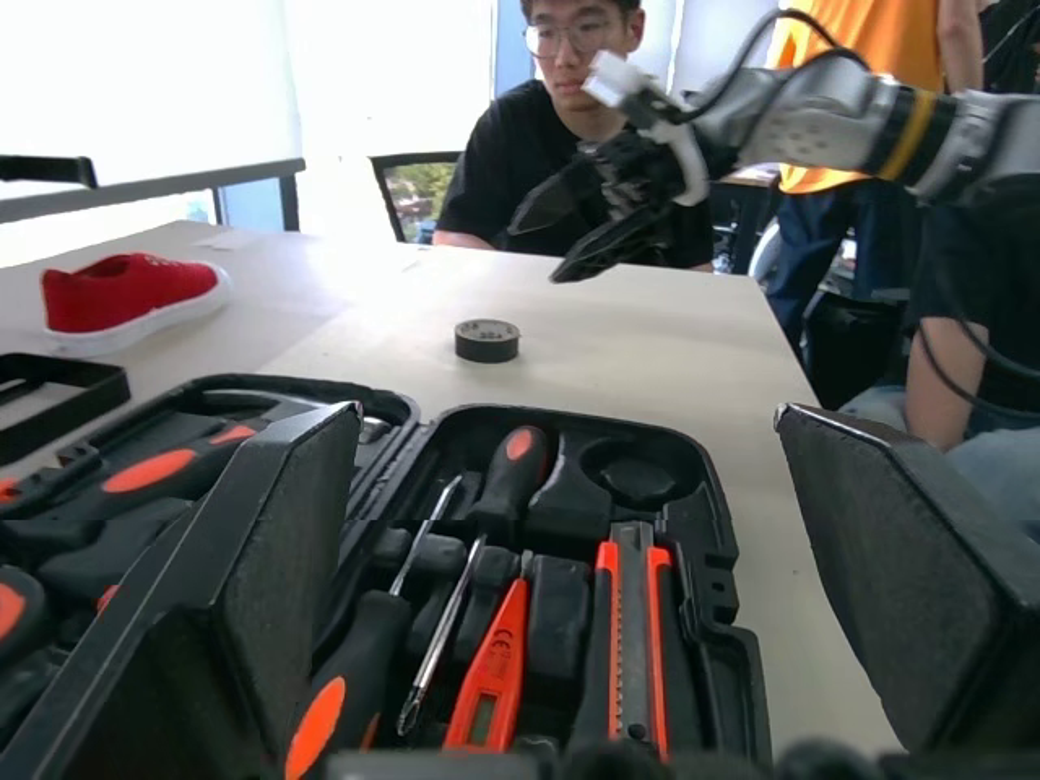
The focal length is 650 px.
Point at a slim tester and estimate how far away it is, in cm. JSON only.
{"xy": [489, 681], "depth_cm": 19.1}
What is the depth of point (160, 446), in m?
0.303
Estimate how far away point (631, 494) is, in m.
0.298
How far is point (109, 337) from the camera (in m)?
0.465
